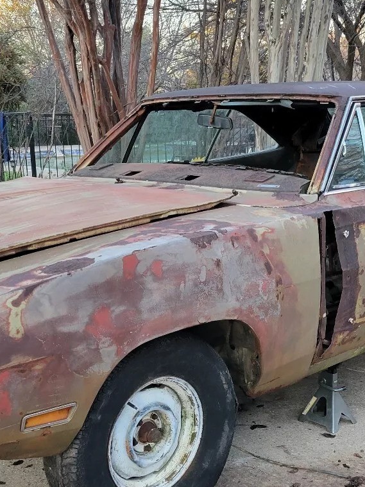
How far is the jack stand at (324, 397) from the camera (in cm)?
380.5
